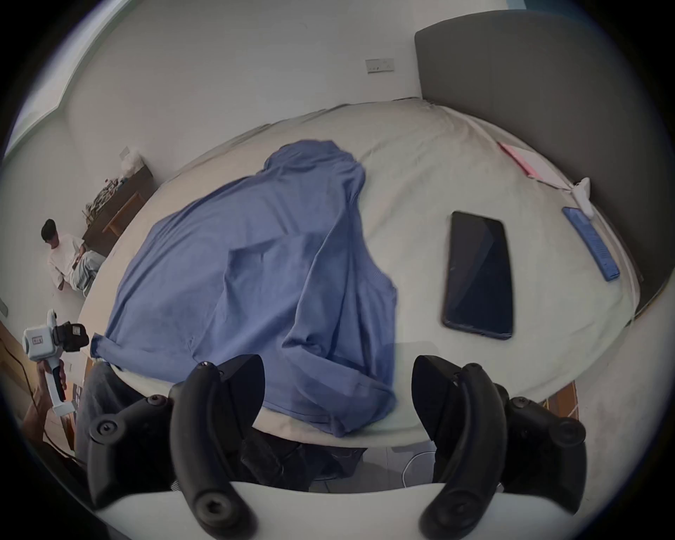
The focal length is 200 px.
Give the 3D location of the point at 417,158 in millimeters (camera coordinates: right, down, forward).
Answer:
(165, -232, 350)

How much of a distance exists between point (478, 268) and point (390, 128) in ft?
1.780

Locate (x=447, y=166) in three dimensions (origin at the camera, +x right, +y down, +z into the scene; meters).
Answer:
(0.210, -0.200, 0.314)

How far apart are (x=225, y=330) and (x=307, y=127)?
86.0cm

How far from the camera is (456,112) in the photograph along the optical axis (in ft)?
1.923

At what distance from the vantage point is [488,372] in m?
0.124

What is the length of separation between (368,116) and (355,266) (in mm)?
776

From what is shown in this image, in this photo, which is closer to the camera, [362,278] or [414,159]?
[362,278]

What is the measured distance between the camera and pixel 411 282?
19.5 centimetres

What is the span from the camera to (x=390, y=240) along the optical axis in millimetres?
232

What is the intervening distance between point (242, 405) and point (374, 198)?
0.966 feet

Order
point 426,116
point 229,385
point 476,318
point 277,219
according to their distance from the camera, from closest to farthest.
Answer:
point 229,385
point 476,318
point 277,219
point 426,116

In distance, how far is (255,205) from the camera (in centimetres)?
34.8

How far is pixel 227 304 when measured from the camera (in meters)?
0.213

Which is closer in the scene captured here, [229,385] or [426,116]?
[229,385]

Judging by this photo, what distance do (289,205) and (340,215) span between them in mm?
109

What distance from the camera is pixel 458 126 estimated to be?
0.478 meters

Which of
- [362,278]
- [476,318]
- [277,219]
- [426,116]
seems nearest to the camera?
[476,318]

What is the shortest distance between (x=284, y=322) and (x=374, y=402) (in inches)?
4.35

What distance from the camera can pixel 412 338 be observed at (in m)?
0.162

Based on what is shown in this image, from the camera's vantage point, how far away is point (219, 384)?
2.43 inches

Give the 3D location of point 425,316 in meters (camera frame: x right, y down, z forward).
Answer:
(0.082, 0.042, 0.172)
